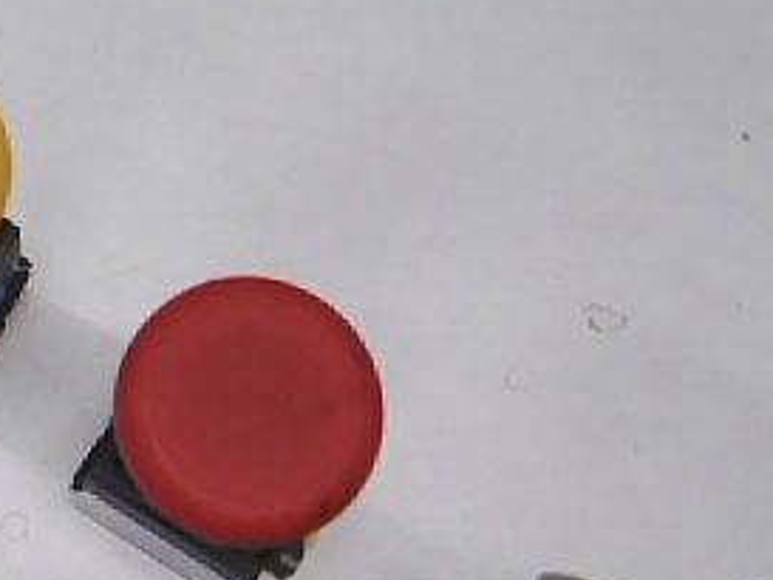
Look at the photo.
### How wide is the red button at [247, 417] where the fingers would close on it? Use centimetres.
3.7cm

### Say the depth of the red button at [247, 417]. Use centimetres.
19.2cm

